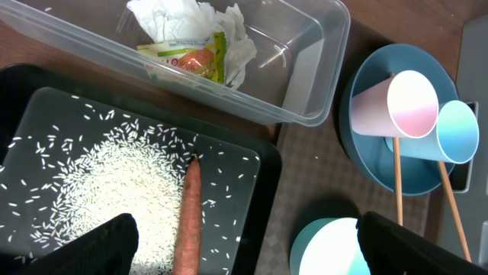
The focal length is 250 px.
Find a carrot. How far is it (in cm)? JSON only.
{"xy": [187, 251], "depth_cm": 25.0}
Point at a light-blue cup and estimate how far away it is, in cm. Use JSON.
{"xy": [451, 149], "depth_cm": 31.1}
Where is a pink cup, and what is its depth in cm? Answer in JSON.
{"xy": [377, 118], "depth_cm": 28.5}
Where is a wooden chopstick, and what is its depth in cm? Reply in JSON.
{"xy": [444, 176], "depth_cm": 32.8}
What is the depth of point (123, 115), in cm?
26.1
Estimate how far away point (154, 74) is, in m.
0.236
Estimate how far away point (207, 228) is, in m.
0.281
